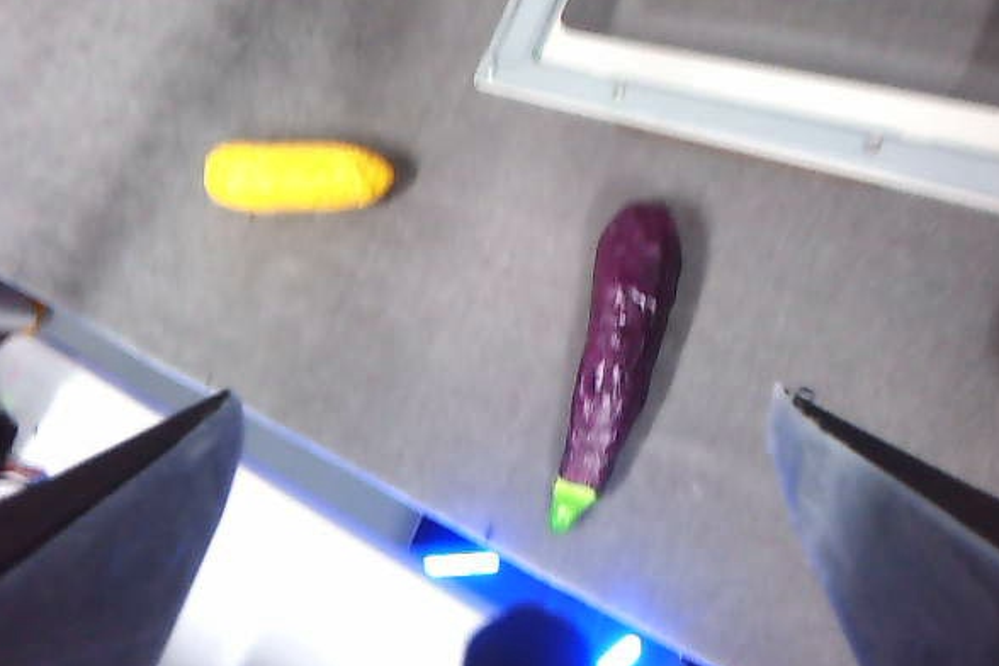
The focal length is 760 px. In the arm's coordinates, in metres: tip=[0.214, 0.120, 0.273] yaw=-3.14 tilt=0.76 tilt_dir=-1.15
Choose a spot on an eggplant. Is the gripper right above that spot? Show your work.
Eggplant: pixel (636, 264)
Going straight down, the gripper lands at: (708, 474)
Gap right in the picture ≈ -0.022 m
Gap up in the picture ≈ 0.094 m
Picture right, in the arm's axes = (cos(yaw), sin(yaw)) = (cos(-3.14), sin(-3.14)) = (-1.000, -0.002)
Picture up, in the arm's axes = (-sin(yaw), cos(yaw)) = (0.002, -1.000)
Move = gap right × picture right + gap up × picture up = -0.022 × (-1.000, -0.002) + 0.094 × (0.002, -1.000) = (0.022, -0.094) m
Goal = tip + move = (0.214, 0.120) + (0.022, -0.094) = (0.236, 0.026) m
Length of the move = √(0.022² + (-0.094)²) = 0.097 m
Lined up (within 0.02 m)? 0.097 ≥ 0.02, so no
